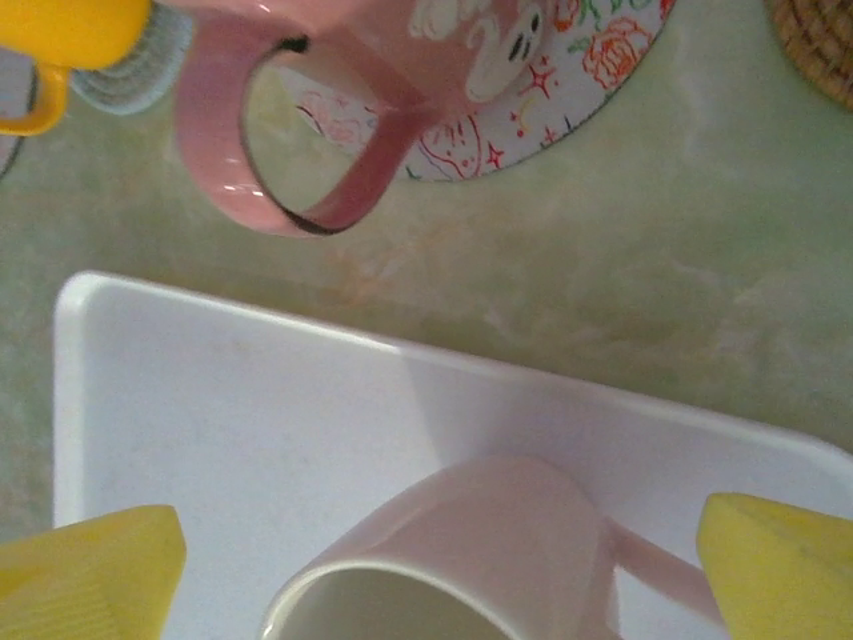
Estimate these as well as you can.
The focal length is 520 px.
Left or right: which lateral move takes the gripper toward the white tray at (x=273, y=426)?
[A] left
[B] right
A
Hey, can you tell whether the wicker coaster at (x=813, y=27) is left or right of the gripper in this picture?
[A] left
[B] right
B
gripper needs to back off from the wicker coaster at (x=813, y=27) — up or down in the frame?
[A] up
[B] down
B
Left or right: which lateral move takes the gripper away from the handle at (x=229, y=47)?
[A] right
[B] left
A
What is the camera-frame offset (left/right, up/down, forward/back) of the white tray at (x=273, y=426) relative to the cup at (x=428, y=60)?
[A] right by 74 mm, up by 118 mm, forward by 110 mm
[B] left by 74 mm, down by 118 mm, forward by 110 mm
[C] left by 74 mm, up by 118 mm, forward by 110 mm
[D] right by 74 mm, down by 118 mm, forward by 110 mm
B
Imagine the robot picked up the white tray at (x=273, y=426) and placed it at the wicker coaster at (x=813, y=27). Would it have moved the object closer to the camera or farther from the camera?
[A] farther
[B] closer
B
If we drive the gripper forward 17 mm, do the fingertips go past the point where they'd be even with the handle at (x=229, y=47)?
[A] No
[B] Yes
A
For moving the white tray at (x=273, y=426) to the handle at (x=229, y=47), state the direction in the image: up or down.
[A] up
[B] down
A
